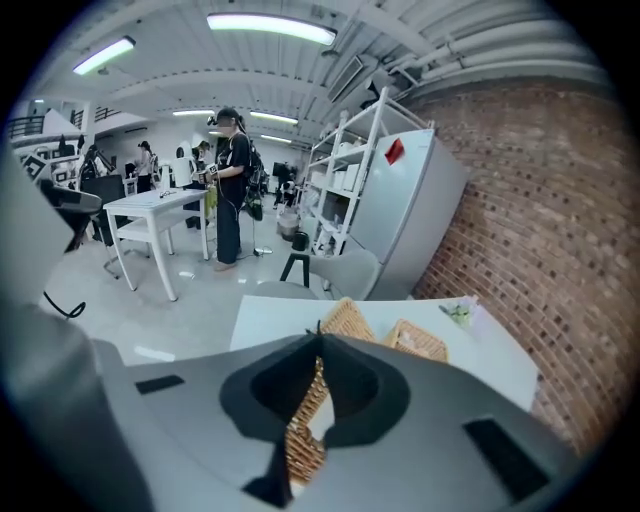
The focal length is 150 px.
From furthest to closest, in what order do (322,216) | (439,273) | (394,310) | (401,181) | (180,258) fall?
(322,216)
(180,258)
(439,273)
(401,181)
(394,310)

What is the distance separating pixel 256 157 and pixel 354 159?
1051 mm

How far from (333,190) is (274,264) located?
46.15 inches

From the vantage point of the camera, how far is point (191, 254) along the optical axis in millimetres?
1577

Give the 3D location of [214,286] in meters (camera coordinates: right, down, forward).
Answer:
(-1.036, 0.270, 1.282)

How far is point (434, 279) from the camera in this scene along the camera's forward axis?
1122 mm

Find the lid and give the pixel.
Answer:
(305, 421)

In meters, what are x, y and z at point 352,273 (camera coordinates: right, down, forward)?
(0.159, 0.075, 0.756)

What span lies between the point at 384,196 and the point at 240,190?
1.28 m

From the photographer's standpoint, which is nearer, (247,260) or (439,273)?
(439,273)

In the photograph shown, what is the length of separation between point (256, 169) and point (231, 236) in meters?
0.73

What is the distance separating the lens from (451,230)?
1001mm

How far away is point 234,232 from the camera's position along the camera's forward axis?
146.1 centimetres

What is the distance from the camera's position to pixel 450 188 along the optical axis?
792 mm

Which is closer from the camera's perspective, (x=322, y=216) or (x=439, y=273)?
(x=439, y=273)

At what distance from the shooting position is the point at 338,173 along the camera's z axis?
70.54 inches

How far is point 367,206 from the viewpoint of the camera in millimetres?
1125

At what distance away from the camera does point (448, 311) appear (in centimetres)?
51.5
